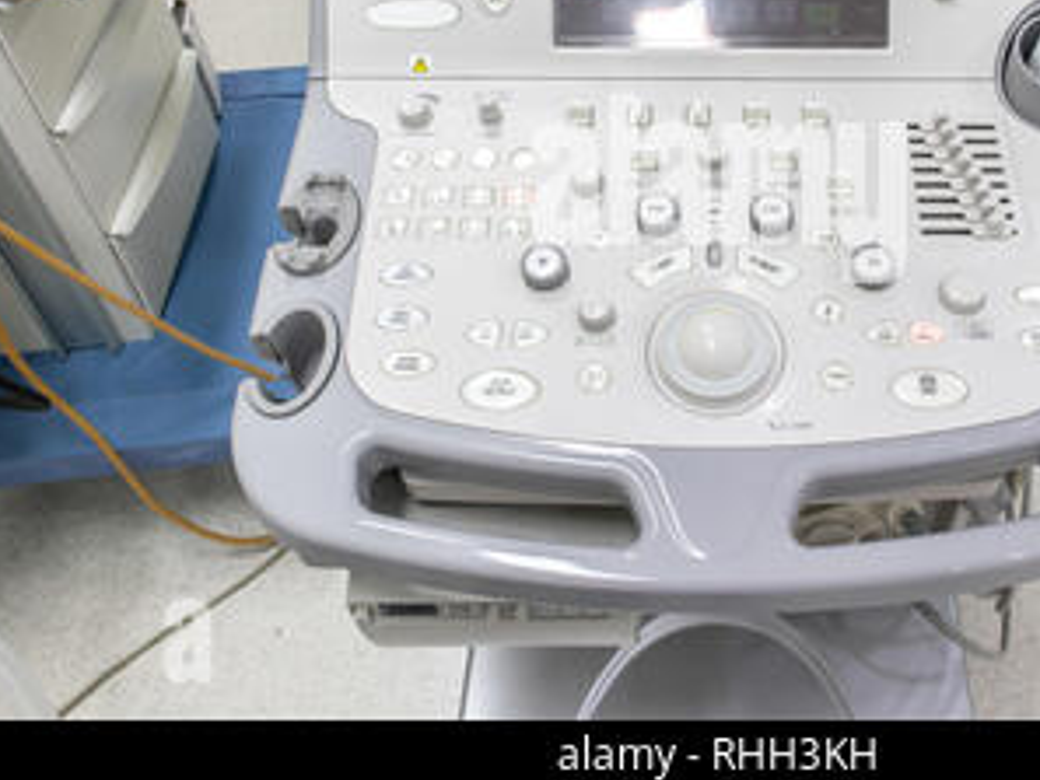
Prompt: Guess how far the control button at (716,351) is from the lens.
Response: Around 744 millimetres.

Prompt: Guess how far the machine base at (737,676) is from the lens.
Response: Around 1103 millimetres.

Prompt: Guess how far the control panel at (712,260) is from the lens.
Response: Around 796 millimetres.

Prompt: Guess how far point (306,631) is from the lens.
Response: Around 1262 millimetres.

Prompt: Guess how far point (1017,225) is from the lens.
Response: Around 813 millimetres.

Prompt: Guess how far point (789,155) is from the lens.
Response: Around 841 millimetres.

